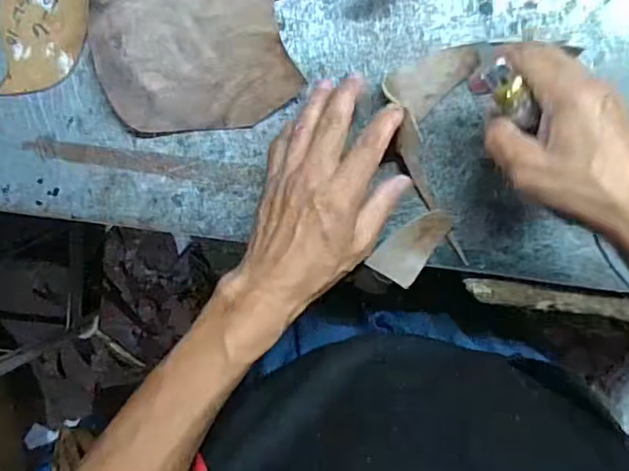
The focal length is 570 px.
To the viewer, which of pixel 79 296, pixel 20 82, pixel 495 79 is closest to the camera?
pixel 495 79

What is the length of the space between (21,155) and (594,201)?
1.322ft

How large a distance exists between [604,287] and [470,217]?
0.352ft

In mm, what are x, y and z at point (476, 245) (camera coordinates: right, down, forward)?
(121, 8, 457)

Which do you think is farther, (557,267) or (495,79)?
(557,267)

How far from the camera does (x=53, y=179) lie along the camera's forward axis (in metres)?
0.440

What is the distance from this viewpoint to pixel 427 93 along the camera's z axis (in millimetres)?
449

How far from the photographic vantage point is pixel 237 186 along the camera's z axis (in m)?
0.450

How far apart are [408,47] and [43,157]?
29.9 centimetres

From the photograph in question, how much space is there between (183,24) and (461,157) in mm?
238

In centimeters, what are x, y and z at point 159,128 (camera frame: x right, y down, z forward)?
(-12.3, -8.4, 43.8)

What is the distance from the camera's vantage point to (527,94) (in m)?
0.366

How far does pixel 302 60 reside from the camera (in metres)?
0.446

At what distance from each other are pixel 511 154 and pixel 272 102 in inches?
6.94

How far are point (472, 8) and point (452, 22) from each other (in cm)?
1.8

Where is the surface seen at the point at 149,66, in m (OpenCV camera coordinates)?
(-0.129, -0.131, 0.430)

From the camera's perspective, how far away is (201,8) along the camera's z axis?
1.424 feet

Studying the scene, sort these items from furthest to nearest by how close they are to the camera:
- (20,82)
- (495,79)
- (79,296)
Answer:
(79,296) → (20,82) → (495,79)

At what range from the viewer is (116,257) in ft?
4.286

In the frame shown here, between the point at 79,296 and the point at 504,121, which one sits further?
the point at 79,296

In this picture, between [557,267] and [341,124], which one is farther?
[557,267]

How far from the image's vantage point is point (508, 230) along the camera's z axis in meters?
0.456

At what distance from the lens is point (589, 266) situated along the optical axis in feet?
1.481
